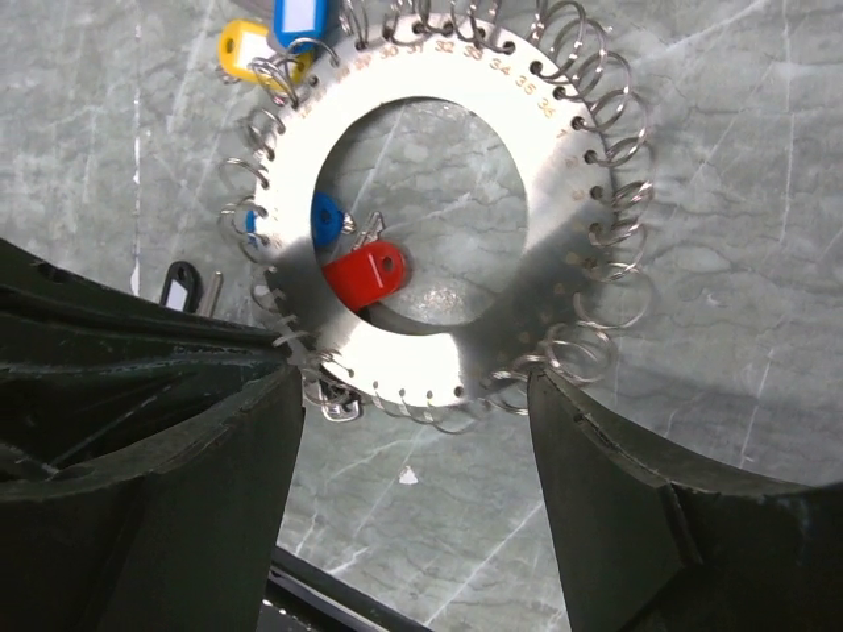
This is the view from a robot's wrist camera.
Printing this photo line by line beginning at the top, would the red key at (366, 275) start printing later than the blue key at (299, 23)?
yes
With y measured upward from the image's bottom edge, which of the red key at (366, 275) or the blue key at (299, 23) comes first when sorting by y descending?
the blue key
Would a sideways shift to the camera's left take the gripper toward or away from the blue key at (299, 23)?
toward
